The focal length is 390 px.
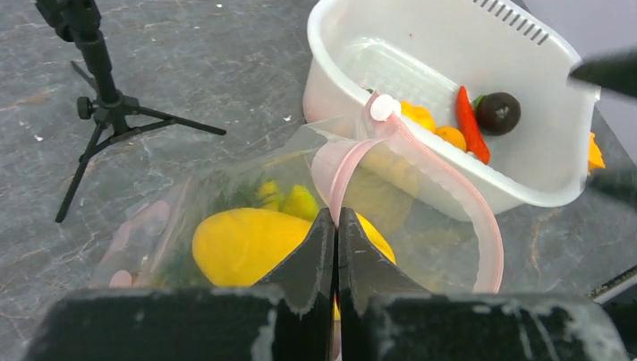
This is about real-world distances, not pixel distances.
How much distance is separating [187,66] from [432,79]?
0.36 meters

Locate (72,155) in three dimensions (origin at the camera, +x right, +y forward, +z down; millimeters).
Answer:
(-254, 414, -26)

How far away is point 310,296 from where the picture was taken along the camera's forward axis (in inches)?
2.81

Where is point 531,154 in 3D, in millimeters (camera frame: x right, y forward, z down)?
(284, 494, -34)

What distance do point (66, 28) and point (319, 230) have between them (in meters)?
0.29

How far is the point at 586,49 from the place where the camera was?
28.32 inches

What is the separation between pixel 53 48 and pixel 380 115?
0.44 m

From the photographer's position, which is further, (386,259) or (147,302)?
(386,259)

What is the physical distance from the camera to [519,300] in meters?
0.03

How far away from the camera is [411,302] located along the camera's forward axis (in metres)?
0.03

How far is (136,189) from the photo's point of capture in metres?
0.42

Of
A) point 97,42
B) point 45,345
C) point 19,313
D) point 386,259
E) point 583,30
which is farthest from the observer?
point 583,30

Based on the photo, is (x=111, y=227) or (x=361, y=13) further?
(x=361, y=13)

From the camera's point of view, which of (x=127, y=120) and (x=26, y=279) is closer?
(x=26, y=279)

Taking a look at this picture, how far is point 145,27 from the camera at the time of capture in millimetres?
502

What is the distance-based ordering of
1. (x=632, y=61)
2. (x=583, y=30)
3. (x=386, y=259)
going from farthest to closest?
(x=583, y=30), (x=632, y=61), (x=386, y=259)

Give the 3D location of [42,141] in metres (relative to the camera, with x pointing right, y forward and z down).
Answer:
(-0.284, 0.413, -0.040)

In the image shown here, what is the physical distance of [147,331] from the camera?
0.03 metres

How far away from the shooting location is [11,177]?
0.39 meters

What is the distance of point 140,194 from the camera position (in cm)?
41.5

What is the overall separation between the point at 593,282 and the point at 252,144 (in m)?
0.51

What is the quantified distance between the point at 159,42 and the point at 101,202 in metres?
0.22

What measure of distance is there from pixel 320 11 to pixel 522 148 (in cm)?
33.9
